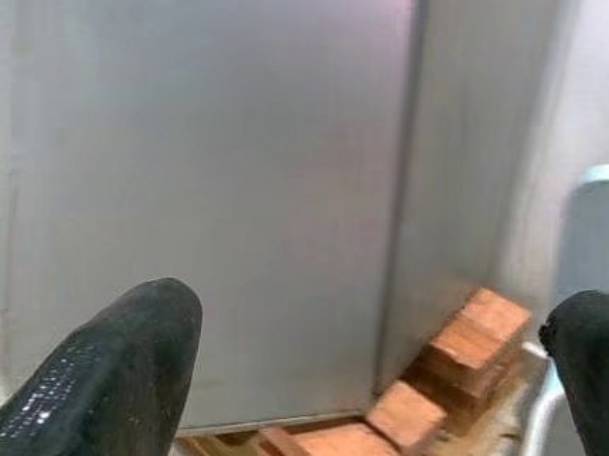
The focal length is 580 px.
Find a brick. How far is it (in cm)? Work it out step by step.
Pixel: (405, 417)
Opposite edges: (381, 397), (432, 439)
Size in pixels = sqrt((432 - 381)**2 + (439 - 397)**2) = 66 px
Actual size ~ 9.4 cm
Depth = focal length * actual size / size in pixels = 580 * 9.4 / 66 = 82.6 cm
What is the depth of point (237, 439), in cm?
100.1
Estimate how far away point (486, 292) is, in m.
1.024
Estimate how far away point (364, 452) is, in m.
0.759
